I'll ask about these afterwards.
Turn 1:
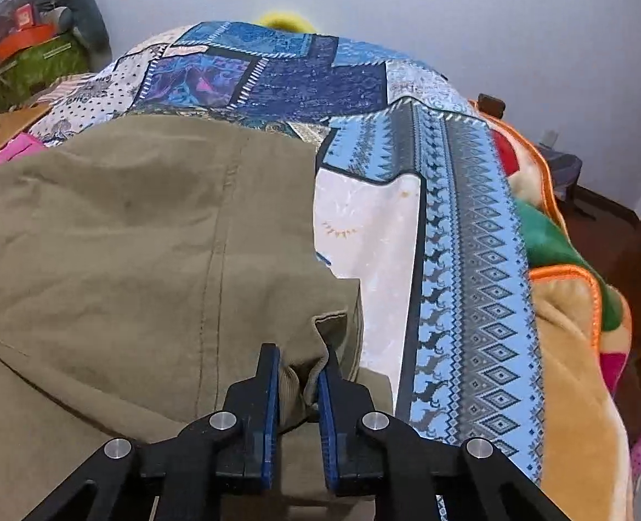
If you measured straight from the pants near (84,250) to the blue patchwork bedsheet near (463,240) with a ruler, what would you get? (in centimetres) 23.5
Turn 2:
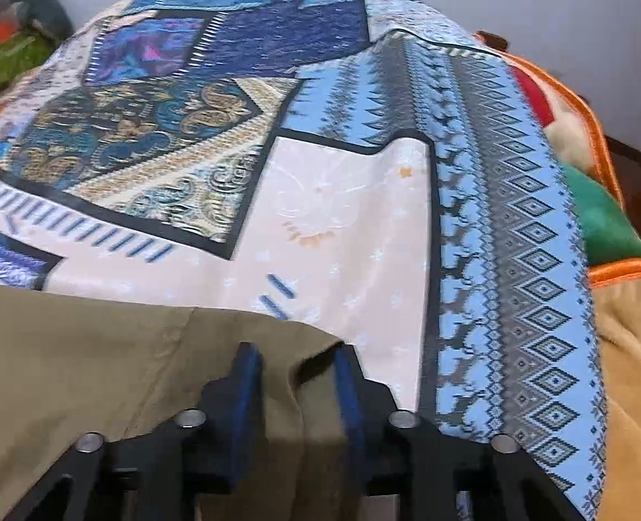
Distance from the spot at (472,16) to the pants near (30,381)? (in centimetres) 150.4
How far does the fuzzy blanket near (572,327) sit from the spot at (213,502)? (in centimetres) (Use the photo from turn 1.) 24.2
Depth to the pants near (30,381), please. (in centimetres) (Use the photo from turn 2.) 8.4
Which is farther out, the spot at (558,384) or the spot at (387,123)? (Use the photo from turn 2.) spot at (387,123)
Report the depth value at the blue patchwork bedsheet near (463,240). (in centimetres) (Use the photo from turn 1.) 22.6
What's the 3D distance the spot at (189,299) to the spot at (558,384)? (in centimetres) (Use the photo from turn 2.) 15.8
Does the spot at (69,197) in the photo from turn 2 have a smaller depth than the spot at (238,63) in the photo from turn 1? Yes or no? yes
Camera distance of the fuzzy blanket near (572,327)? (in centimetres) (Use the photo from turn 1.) 18.8
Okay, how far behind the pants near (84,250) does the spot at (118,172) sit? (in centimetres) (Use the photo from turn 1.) 3.5
